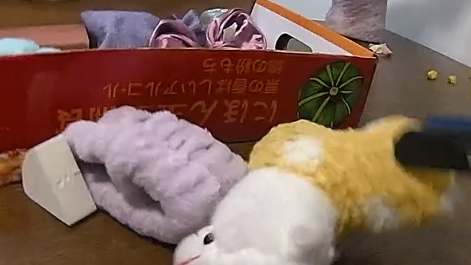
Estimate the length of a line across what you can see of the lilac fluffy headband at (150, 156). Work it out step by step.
True size ≈ 6.1 cm
Endpoints: (107, 213), (180, 118)
Size in the image = √((180 − 107)² + (213 − 118)²) = 120 px
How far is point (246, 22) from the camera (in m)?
0.403
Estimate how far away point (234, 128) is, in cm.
30.7
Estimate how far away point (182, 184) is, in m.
0.190
